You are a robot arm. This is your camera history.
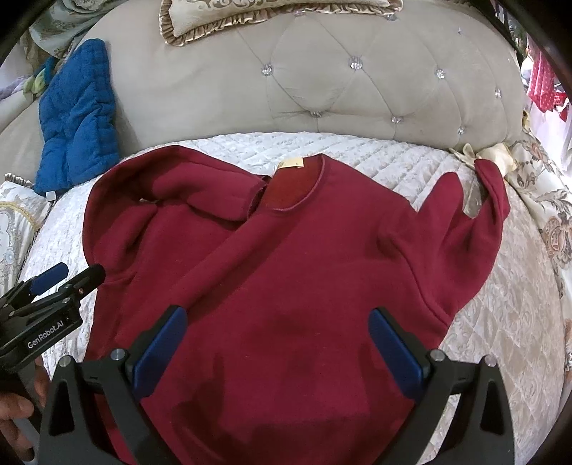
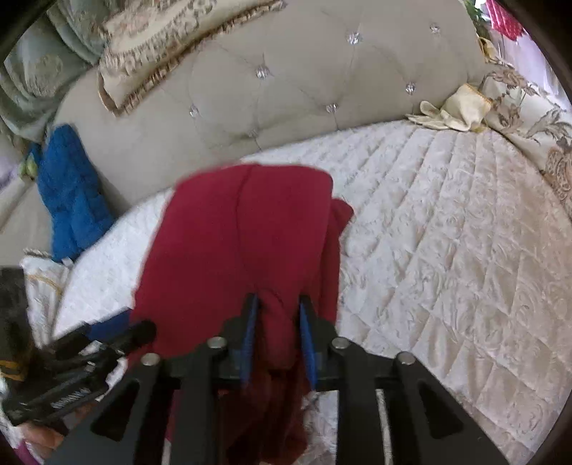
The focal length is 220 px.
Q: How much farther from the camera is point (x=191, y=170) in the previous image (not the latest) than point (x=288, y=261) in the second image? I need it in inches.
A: 4.6 inches.
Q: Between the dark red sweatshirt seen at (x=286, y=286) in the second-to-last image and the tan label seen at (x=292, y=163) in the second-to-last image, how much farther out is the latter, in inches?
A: 2.7 inches.
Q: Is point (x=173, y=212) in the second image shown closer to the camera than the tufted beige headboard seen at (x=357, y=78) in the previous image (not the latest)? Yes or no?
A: Yes.
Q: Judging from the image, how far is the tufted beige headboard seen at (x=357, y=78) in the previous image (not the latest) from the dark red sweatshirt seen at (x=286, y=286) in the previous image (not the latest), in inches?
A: 13.8 inches.
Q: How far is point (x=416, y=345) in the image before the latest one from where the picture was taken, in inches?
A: 2.7 inches.
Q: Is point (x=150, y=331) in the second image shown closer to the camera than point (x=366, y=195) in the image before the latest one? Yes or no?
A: Yes.
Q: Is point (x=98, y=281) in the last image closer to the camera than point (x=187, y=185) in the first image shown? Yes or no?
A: No.
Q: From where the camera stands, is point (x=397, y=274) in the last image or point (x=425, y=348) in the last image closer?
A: Point (x=425, y=348) in the last image.
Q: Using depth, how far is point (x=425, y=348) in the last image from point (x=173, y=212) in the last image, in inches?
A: 9.8 inches.
